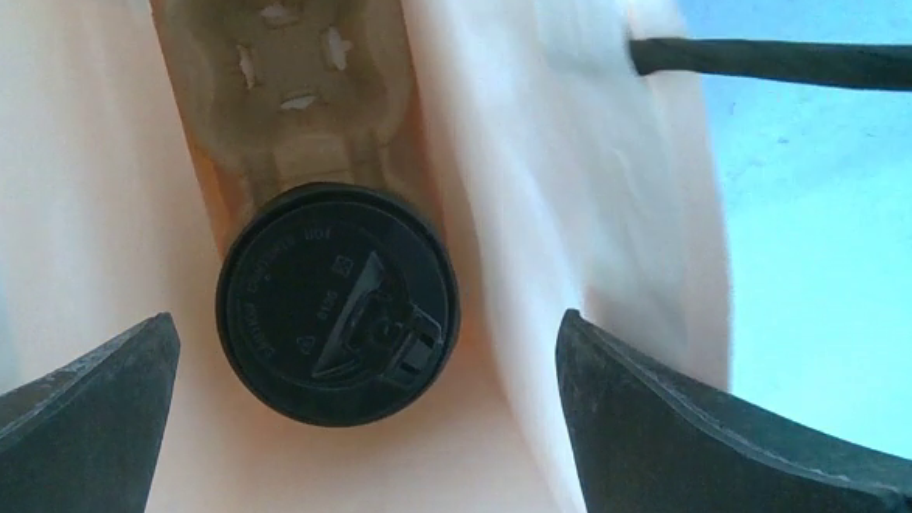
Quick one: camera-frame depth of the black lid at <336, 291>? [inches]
9.5 in
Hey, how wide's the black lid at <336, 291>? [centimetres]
8.6 cm
